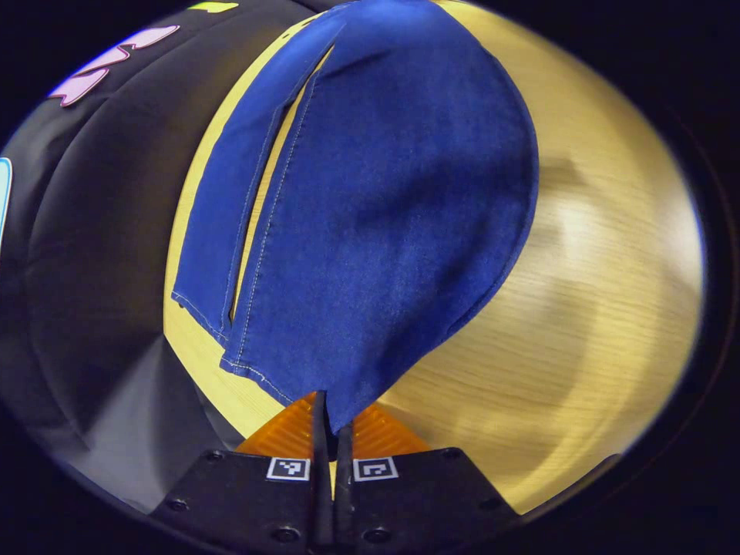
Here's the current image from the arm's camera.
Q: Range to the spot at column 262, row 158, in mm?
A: 204 millimeters
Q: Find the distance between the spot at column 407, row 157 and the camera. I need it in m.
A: 0.123 meters
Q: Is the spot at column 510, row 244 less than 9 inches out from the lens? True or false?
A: True
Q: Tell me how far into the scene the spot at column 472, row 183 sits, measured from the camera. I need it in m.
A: 0.106 meters
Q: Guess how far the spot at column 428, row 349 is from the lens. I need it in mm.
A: 112 millimeters
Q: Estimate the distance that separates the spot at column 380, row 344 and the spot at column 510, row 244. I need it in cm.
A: 8.6 centimeters
